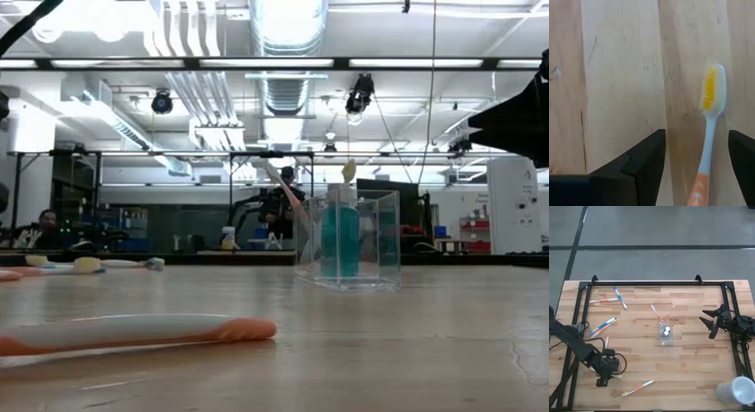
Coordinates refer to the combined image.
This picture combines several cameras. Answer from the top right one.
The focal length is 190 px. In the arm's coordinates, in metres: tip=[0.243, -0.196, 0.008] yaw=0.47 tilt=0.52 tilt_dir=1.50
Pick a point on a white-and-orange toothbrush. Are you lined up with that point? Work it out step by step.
White-and-orange toothbrush: at (708, 123)
Spot straight below the gripper: (693, 136)
Offset right in the picture ≈ 0.009 m
Offset up in the picture ≈ 0.008 m
Picture right, in the arm's axes = (cos(yaw), sin(yaw)) = (cos(0.47), sin(0.47)) = (0.892, 0.453)
Picture up, in the arm's axes = (-sin(yaw), cos(yaw)) = (-0.453, 0.892)
Move = offset right × picture right + offset up × picture up = 0.009 × (0.892, 0.453) + 0.008 × (-0.453, 0.892) = (0.004, 0.011) m
Goal = tip + move = (0.243, -0.196) + (0.004, 0.011) = (0.247, -0.185) m
Length of the move = √(0.004² + 0.011²) = 0.012 m
Lined up (within 0.02 m)? 0.012 < 0.02, so yes
